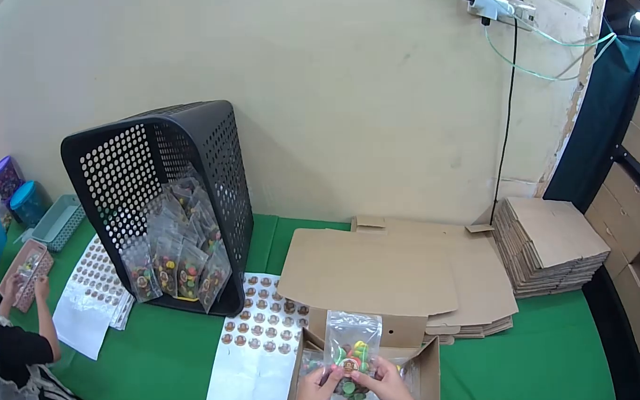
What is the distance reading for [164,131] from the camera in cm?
83.2

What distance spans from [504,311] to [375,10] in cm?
89.5

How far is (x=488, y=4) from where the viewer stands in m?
0.456

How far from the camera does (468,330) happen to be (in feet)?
2.175

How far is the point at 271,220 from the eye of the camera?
1029mm

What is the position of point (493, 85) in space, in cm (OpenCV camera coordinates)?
(48.0, -31.8, 65.0)

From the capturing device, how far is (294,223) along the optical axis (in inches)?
41.69

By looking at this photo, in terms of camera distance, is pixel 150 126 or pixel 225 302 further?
pixel 150 126

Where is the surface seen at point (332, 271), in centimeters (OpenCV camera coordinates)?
(3.5, 19.9, 78.6)

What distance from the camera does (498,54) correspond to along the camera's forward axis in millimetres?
557

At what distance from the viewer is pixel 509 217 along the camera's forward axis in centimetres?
85.2

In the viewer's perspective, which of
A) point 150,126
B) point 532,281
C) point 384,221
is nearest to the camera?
point 532,281

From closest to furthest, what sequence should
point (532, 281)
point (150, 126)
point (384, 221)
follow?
1. point (532, 281)
2. point (150, 126)
3. point (384, 221)

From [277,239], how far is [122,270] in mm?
533

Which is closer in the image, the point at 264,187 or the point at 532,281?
the point at 532,281

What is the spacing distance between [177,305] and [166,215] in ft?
0.911

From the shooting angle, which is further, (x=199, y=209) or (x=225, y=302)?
(x=199, y=209)

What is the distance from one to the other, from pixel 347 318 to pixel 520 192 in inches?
32.48

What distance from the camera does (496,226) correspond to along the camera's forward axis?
3.002ft

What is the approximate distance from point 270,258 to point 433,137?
62.2cm

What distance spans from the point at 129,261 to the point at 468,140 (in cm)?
110.9

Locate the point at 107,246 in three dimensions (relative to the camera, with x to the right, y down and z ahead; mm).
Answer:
(-626, 135, 674)

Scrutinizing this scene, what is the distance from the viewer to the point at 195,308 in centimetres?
74.4
